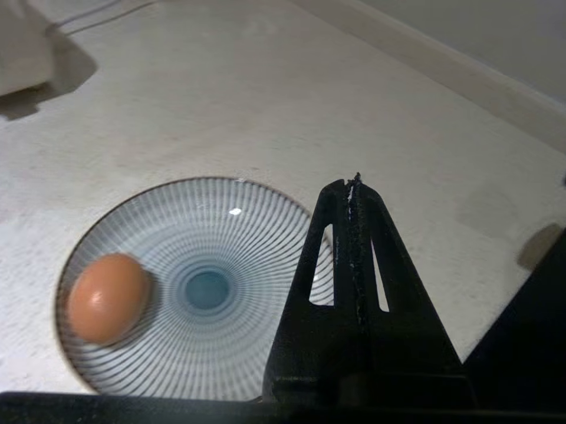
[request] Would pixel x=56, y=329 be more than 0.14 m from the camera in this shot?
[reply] yes
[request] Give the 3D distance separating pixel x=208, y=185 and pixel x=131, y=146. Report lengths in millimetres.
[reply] I'd say 122 mm.
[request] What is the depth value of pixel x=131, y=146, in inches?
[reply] Its depth is about 15.3 in.
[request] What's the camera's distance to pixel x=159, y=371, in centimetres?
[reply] The depth is 23.3 cm.
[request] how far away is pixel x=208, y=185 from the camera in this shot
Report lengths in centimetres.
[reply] Roughly 31.9 cm from the viewpoint.
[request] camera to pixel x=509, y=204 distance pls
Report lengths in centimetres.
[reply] It's roughly 36.2 cm from the lens.
